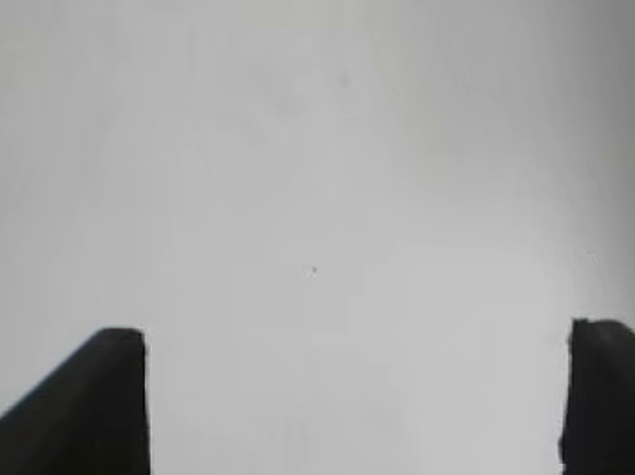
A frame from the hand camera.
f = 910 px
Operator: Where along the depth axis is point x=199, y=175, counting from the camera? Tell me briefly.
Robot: About 39.3 centimetres.
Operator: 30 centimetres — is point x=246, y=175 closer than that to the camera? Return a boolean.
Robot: false
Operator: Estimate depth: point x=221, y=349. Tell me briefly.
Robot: That's 40.0 centimetres.
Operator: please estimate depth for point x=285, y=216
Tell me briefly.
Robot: 38.5 centimetres, roughly.
